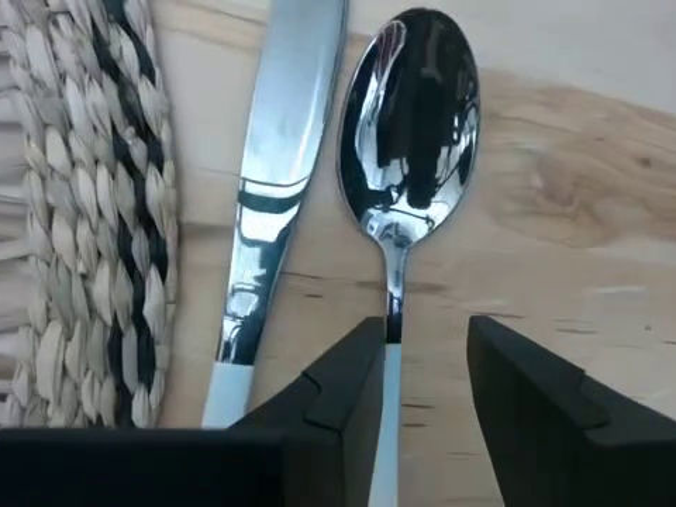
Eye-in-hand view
Measure how far the spoon @ [407, 114] and the knife @ [266, 197] are from each other. Answer in a sentence.
It comes to 4.1 centimetres.
how far is the surface at [371, 244] from the surface at [17, 157] in real life
Answer in a sentence.
It's about 8.5 centimetres.
Estimate the camera's range to the surface at [17, 157]. Tell me briefly.
Depth: 11.2 centimetres.
Camera-to-spoon @ [407, 114] range? Answer in a sentence.
It's about 11.4 centimetres away.
